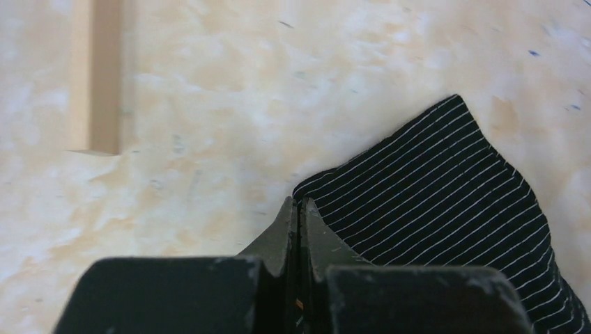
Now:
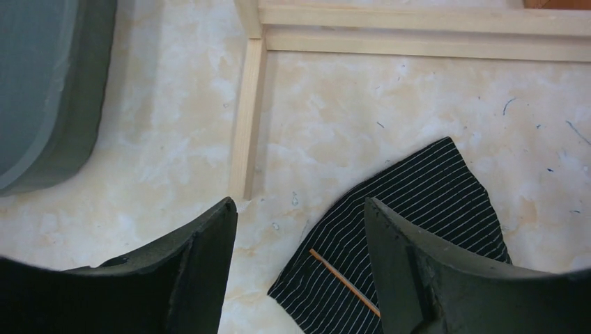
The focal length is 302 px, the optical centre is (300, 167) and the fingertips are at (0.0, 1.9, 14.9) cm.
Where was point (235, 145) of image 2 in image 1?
[71, 78]
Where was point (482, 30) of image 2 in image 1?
out of view
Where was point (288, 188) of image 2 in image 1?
[167, 131]
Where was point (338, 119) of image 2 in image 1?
[226, 25]
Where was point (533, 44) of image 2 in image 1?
out of view
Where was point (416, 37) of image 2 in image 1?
out of view
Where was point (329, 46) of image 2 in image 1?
out of view
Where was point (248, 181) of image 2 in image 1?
[100, 127]
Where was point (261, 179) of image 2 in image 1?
[131, 123]
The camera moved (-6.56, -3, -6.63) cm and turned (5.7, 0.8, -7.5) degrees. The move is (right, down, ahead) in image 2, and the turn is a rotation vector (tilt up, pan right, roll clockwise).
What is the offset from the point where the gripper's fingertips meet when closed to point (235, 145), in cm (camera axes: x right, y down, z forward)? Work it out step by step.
In image 1: (71, 78)
Lens distortion: small
With the camera's turn undone = (71, 78) rotated by (-5.7, -0.8, 7.5) degrees = (82, 80)
Parallax in x = 82 - 235 = -153 px
Pixels from centre = 82 - 300 = -218 px
Depth = (focal length * move right - pixels from centre * move ahead) / parallax = (302 * (-6.56) - (-218) * (-6.63)) / (-153) = (-1981.12 - 1445.34) / (-153) = -3426.46 / (-153) = 22.4 cm
Right of the camera = (x - centre x) * depth / focal length = (235 - 300) * 22.4 / 302 = -4.8 cm
Down from the camera = (y - centre y) * depth / focal length = (145 - 167) * 22.4 / 302 = -1.6 cm
From the fingertips = (right, down, depth) - fingertips = (-4.8, -1.6, 22.4) - (0.0, 1.9, 14.9) = (-4.8, -3.5, 7.5) cm
Between the fingers? no
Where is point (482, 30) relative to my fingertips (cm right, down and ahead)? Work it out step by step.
In image 1: out of view, so can't triangulate
Depth by eye: about 21.2 cm
Right of the camera: about 13.0 cm
Down from the camera: about -9.7 cm
From the fingertips = (right, down, depth) - fingertips = (13.0, -9.7, 21.2) - (0.0, 1.9, 14.9) = (13.0, -11.6, 6.3) cm
Between the fingers? no
